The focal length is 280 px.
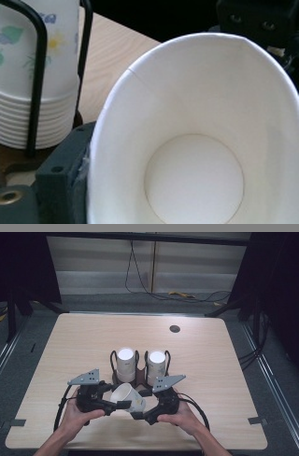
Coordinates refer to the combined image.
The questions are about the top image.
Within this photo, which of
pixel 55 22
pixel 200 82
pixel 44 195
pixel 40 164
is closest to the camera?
pixel 44 195

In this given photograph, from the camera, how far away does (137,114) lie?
0.093 metres

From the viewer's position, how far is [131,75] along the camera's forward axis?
8.5 cm

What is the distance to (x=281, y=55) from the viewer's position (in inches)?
6.54

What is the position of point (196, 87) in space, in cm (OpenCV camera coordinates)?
(1.6, -0.8, 9.3)

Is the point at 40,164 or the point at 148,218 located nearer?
the point at 148,218

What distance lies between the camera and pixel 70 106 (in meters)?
0.233

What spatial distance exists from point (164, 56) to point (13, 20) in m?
0.129

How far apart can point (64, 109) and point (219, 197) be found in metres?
0.159

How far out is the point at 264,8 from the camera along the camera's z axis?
0.147 meters

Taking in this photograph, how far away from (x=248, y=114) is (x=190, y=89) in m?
0.021

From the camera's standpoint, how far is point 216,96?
0.094m

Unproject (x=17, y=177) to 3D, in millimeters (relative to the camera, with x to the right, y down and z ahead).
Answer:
(-103, 51, 217)

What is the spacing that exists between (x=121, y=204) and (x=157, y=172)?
26 mm

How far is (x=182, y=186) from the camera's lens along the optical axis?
108 millimetres

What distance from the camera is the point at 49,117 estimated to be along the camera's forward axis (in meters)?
0.216

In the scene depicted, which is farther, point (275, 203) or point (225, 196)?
point (225, 196)

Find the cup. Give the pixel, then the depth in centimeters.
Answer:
(197, 161), 10.9 centimeters
